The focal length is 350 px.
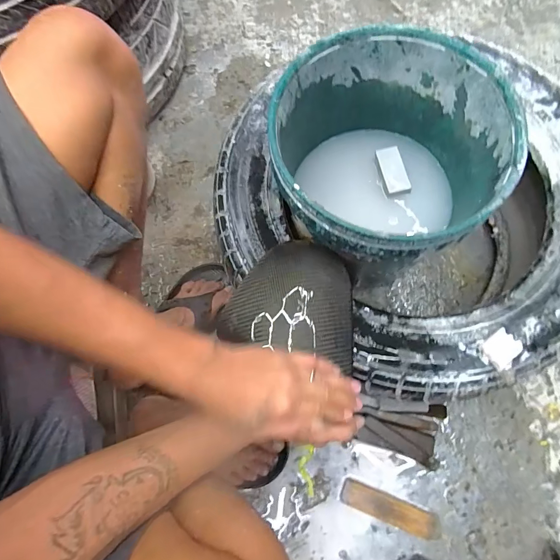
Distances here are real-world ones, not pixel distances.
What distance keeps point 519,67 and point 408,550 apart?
0.805m

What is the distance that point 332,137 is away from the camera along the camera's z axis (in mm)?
622

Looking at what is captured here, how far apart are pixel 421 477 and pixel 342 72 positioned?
2.187 feet

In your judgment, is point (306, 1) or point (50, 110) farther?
point (306, 1)

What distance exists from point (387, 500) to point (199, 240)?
0.594 m

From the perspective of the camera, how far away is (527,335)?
424mm

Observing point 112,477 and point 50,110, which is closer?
point 112,477

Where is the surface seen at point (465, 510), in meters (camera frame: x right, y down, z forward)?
(0.313, 0.386, 0.578)

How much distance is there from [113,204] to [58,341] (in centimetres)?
20.6

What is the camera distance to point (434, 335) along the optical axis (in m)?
0.441

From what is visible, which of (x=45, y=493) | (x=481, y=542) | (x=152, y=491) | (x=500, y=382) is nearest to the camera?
(x=45, y=493)

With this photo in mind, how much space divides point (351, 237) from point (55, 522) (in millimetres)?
356

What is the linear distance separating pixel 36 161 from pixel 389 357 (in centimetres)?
45.4

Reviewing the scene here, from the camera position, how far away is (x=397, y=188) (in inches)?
22.27

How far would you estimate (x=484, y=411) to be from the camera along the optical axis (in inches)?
24.19

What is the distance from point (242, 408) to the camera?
1.104 feet

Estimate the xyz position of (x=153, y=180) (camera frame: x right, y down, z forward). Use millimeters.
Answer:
(-277, -223, 797)

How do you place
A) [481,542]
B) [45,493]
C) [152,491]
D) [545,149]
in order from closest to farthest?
1. [45,493]
2. [152,491]
3. [545,149]
4. [481,542]

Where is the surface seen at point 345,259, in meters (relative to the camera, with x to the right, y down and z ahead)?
(0.096, -0.029, 0.497)

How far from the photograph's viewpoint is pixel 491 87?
1.416ft

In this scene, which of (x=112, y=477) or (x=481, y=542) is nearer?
(x=112, y=477)

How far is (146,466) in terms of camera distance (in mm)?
322

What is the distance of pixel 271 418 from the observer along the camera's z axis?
13.27 inches
